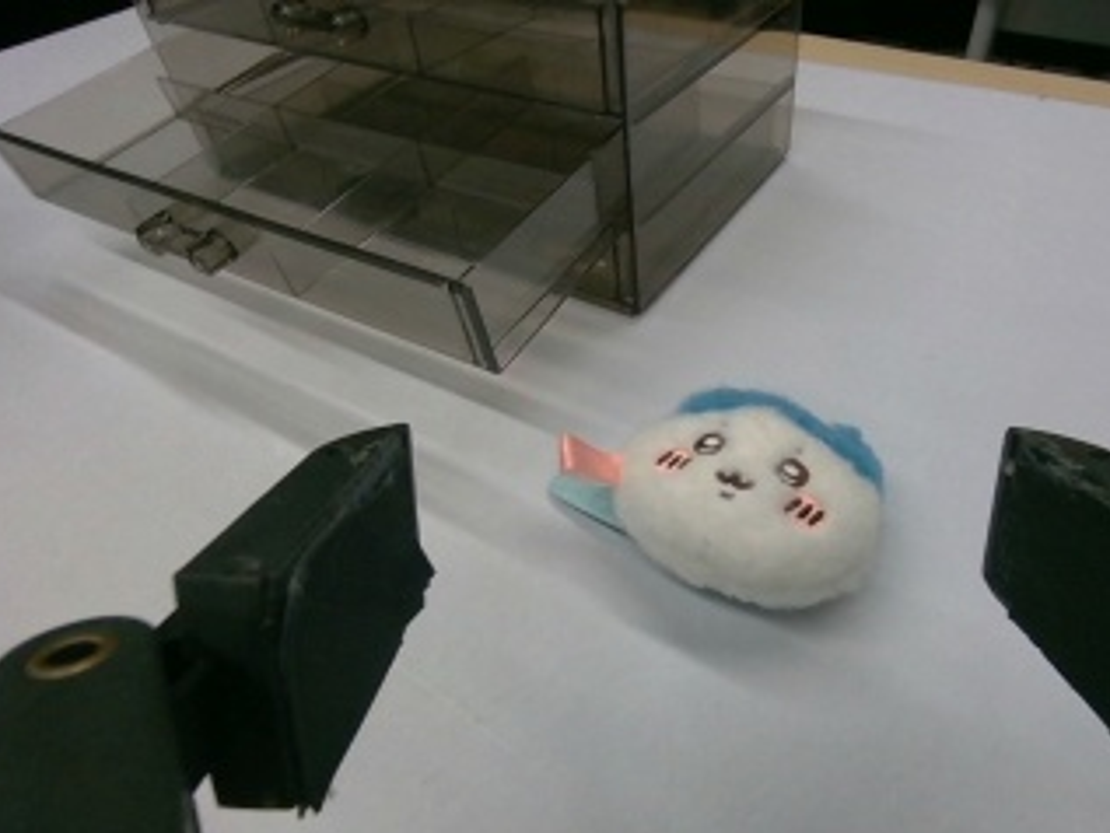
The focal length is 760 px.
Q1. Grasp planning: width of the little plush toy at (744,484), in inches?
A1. 2.5

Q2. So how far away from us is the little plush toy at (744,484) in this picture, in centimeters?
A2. 17.2

